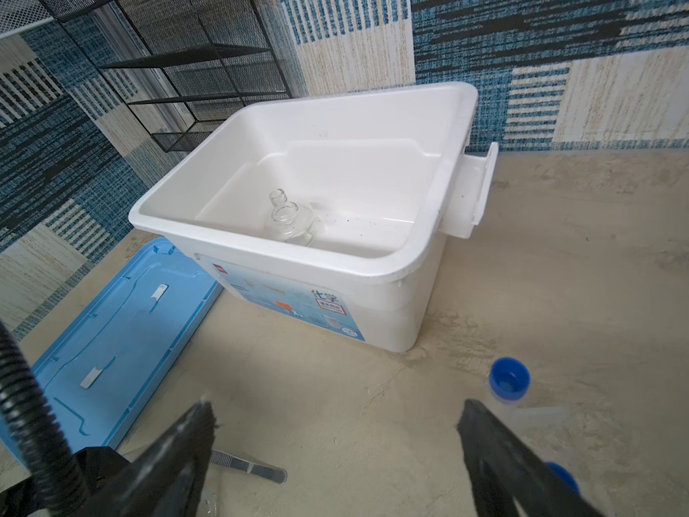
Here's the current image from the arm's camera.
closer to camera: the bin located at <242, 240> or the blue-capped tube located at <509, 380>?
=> It's the blue-capped tube.
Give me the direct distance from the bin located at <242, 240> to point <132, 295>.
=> I'd say 39.7 cm.
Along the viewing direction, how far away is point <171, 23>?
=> Somewhere near 57.8 cm.
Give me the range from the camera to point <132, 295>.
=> Estimated at 49.5 cm.
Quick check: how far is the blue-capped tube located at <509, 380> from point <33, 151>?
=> Around 83.3 cm, point to point.
